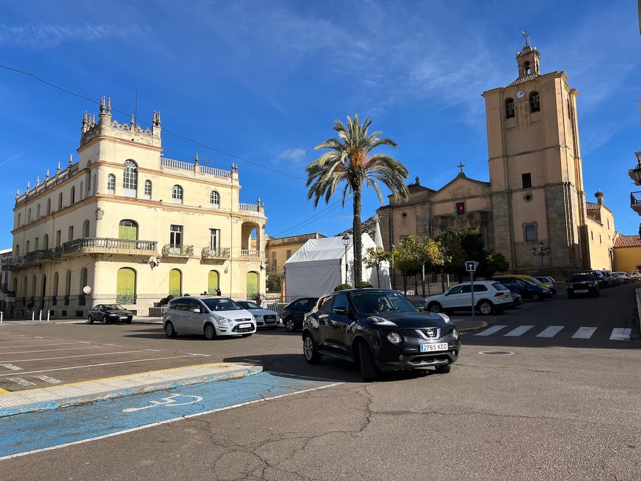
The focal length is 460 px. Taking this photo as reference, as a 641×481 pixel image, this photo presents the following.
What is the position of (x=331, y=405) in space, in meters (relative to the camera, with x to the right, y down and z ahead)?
(0.15, 2.19, 6.16)

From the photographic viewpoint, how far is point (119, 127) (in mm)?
39125

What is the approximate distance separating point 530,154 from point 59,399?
57364mm

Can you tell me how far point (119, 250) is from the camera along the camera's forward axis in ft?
123

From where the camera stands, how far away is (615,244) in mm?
77688

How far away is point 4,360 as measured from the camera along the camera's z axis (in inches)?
469

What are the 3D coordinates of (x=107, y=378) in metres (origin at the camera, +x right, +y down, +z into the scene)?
(-3.91, 2.52, 8.48)

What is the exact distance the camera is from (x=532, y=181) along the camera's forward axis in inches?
2138

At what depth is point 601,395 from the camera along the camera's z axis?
6.31 meters

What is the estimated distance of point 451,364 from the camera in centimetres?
850

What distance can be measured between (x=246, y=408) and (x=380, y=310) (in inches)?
128

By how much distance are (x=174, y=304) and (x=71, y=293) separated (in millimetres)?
26656

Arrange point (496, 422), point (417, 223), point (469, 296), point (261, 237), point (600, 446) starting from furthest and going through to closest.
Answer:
1. point (417, 223)
2. point (261, 237)
3. point (469, 296)
4. point (496, 422)
5. point (600, 446)

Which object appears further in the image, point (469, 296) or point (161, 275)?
point (161, 275)

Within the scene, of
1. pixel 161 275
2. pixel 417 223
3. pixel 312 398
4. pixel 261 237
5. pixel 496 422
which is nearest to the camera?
pixel 496 422

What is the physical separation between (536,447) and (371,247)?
29.1 m

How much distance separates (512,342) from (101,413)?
10.6 meters

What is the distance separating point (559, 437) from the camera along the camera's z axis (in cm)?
457

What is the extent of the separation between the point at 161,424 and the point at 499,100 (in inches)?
2359

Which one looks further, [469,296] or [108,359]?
[469,296]

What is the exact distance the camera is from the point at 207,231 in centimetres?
4412

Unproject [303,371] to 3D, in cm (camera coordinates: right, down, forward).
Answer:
(-33, 256, 903)
